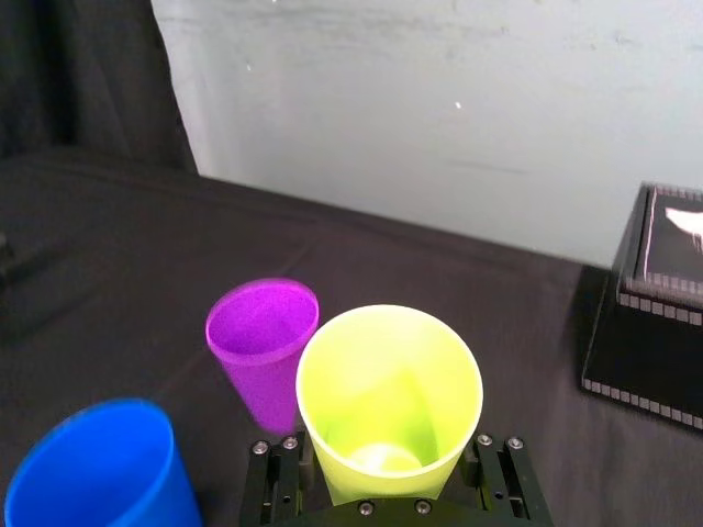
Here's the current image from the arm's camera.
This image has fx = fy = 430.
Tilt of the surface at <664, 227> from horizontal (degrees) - 2 degrees
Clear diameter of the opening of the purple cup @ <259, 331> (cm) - 6 cm
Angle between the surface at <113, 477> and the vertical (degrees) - 8 degrees
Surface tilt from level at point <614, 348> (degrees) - 89 degrees
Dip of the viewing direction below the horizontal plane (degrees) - 37 degrees
